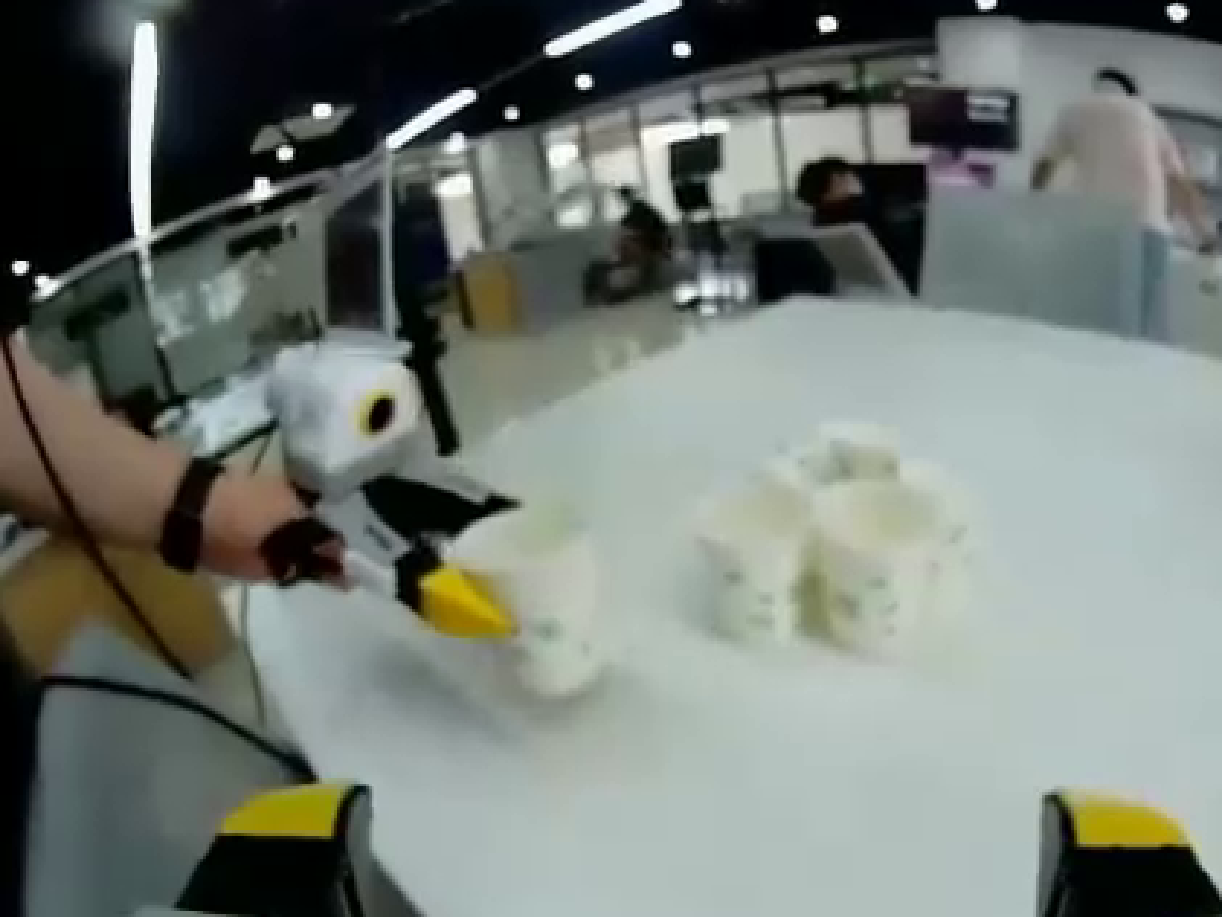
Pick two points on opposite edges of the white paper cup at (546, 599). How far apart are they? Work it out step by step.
Actual span ≈ 10.1 cm
Endpoints: (500, 516), (592, 680)
Apparent span = sqrt((592 - 500)^2 + (680 - 516)^2) = 188 px
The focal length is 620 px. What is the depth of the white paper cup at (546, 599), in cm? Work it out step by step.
Depth = focal length * actual span / apparent span = 620 * 10.1 / 188 = 33.3 cm
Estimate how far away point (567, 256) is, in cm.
479.7
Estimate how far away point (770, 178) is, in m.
4.78
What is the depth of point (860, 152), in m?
4.38
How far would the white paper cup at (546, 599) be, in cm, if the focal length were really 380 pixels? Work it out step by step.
Depth = focal length * actual span / apparent span = 380 * 10.1 / 188 = 20.4 cm
